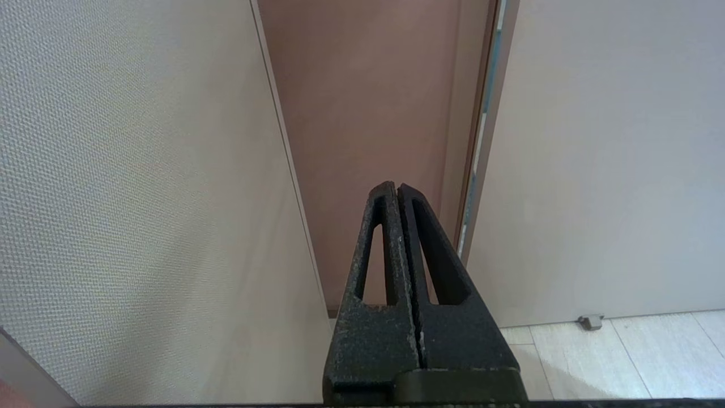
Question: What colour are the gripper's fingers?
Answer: The gripper's fingers are black.

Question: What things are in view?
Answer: Gripper, textured panel, brownish panel, pale door or panel, floor, small metal fitting

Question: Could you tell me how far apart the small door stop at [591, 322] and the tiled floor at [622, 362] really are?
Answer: 9.6 centimetres.

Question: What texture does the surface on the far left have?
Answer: It has a fine, woven-looking texture.

